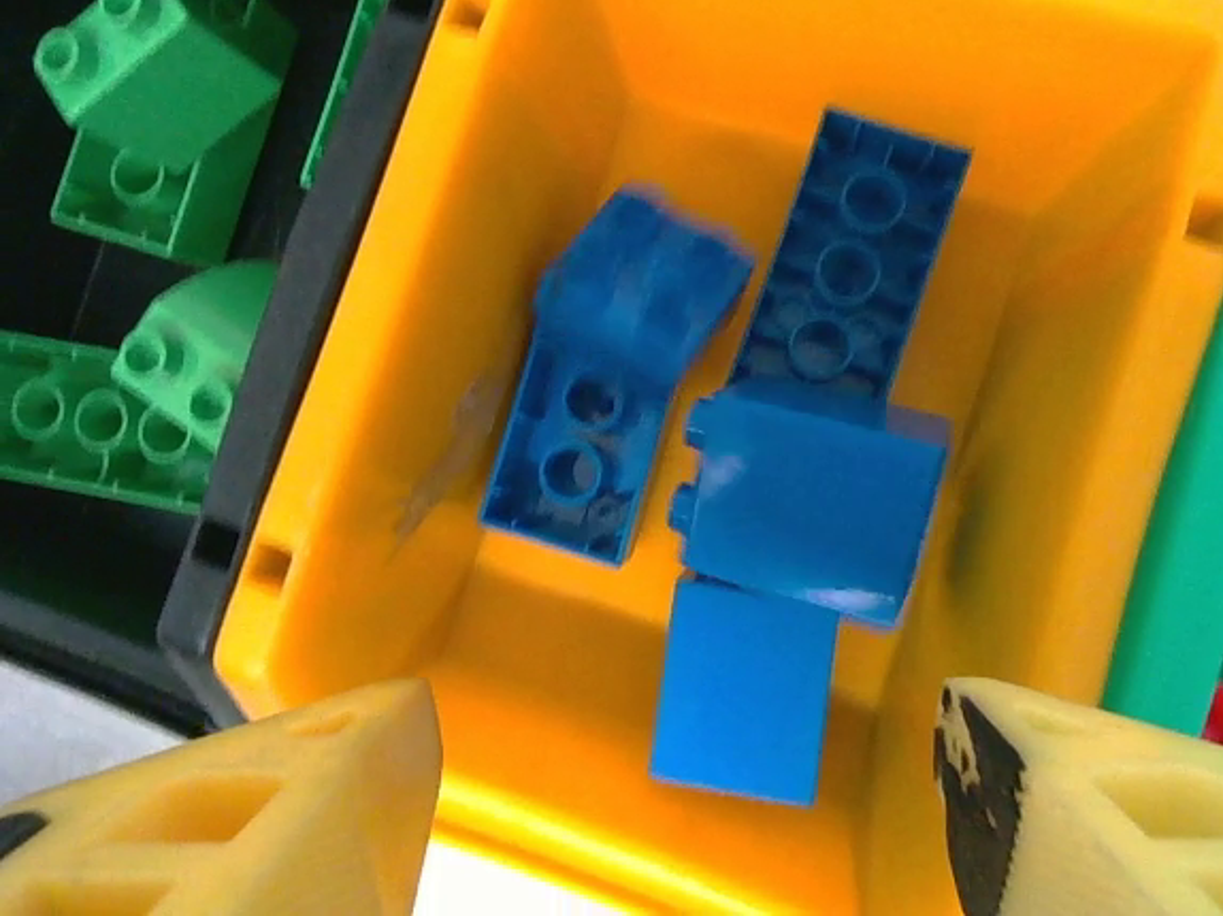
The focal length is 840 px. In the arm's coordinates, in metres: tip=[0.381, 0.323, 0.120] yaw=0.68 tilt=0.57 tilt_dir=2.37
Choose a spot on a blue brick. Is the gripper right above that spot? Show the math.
Blue brick: at (751, 659)
Spot straight below the gripper: (710, 631)
Offset right in the image ≈ 0.008 m
Offset up in the image ≈ -0.006 m
Image right, in the arm's axes = (cos(yaw), sin(yaw)) = (cos(0.68), sin(0.68)) = (0.778, 0.629)
Image up, in the arm's axes = (-sin(yaw), cos(yaw)) = (-0.629, 0.778)
Move = offset right · image right + offset up · image up = 0.008 · (0.778, 0.629) + (-0.006) · (-0.629, 0.778) = (0.010, 0.000) m
Target = tip + move = (0.381, 0.323) + (0.010, 0.000) = (0.391, 0.323) m
Distance to move = √(0.010² + 0.000²) = 0.010 m
Lined up (within 0.02 m)? 0.010 < 0.02, so yes
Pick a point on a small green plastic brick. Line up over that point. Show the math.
Small green plastic brick: at (177, 54)
Spot straight below the gripper: (710, 631)
Offset right in the image ≈ -0.101 m
Offset up in the image ≈ 0.112 m
Image right, in the arm's axes = (cos(yaw), sin(yaw)) = (cos(0.68), sin(0.68)) = (0.778, 0.629)
Image up, in the arm's axes = (-sin(yaw), cos(yaw)) = (-0.629, 0.778)
Move = offset right · image right + offset up · image up = -0.101 · (0.778, 0.629) + 0.112 · (-0.629, 0.778) = (-0.149, 0.024) m
Target = tip + move = (0.381, 0.323) + (-0.149, 0.024) = (0.232, 0.347) m
Distance to move = √((-0.149)² + 0.024²) = 0.151 m
Lined up already (within 0.02 m)? 0.151 ≥ 0.02, so no
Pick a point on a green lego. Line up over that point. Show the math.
Green lego: at (73, 435)
Spot straight below the gripper: (710, 631)
Offset right in the image ≈ -0.146 m
Offset up in the image ≈ 0.041 m
Image right, in the arm's axes = (cos(yaw), sin(yaw)) = (cos(0.68), sin(0.68)) = (0.778, 0.629)
Image up, in the arm's axes = (-sin(yaw), cos(yaw)) = (-0.629, 0.778)
Move = offset right · image right + offset up · image up = -0.146 · (0.778, 0.629) + 0.041 · (-0.629, 0.778) = (-0.139, -0.060) m
Target = tip + move = (0.381, 0.323) + (-0.139, -0.060) = (0.242, 0.263) m
Distance to move = √((-0.139)² + (-0.060)²) = 0.151 m
Lined up already (within 0.02 m)? 0.151 ≥ 0.02, so no
